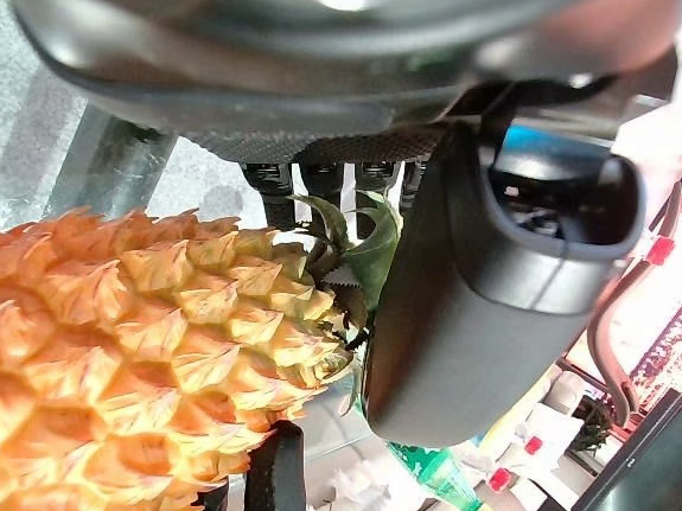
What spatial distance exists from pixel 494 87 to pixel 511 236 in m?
0.03

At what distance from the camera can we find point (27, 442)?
0.08 m

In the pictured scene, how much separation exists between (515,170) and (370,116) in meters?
0.03

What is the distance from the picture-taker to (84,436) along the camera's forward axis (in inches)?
3.31

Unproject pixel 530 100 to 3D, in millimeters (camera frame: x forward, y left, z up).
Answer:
(66, -34, 28)

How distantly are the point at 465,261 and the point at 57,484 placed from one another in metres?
0.10

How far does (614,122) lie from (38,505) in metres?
0.14

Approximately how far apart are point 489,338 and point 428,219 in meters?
0.03

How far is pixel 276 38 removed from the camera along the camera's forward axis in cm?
4.8

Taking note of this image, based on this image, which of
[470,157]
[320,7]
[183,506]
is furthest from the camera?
[183,506]

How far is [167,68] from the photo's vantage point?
0.05m

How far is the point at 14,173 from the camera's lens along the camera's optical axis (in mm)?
490

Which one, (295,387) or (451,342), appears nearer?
(451,342)

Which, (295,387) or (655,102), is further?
(295,387)

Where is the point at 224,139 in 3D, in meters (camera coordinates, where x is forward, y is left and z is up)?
(0.098, 0.031, 0.031)

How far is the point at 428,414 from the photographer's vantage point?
94mm

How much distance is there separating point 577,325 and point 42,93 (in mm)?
625

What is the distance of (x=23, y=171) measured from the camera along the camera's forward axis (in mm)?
494

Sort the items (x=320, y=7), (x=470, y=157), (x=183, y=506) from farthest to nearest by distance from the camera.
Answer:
(x=183, y=506) → (x=470, y=157) → (x=320, y=7)

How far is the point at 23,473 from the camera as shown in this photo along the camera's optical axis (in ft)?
0.25

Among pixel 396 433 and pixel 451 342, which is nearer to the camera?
pixel 451 342

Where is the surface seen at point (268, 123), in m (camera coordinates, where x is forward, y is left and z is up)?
(0.063, 0.012, 0.022)

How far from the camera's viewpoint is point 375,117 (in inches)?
2.46
